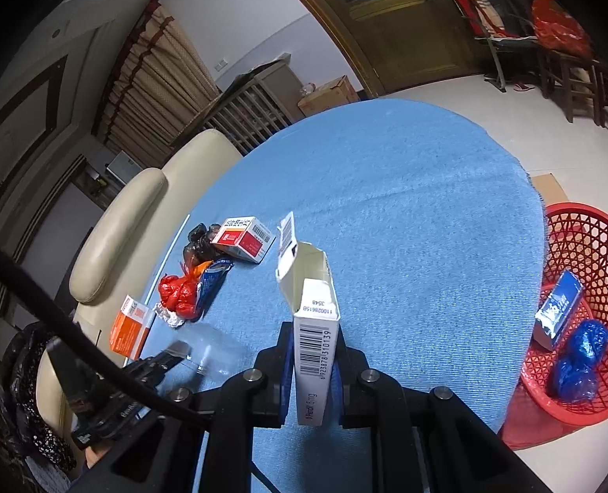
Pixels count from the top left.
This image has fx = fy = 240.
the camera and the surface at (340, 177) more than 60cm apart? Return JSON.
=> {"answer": false}
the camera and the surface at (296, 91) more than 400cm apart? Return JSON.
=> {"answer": false}
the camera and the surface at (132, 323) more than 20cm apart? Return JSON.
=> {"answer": true}
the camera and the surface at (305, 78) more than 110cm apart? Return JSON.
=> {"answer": true}
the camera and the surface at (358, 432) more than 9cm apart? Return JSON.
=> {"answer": true}
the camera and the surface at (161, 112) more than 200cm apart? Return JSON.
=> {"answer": true}
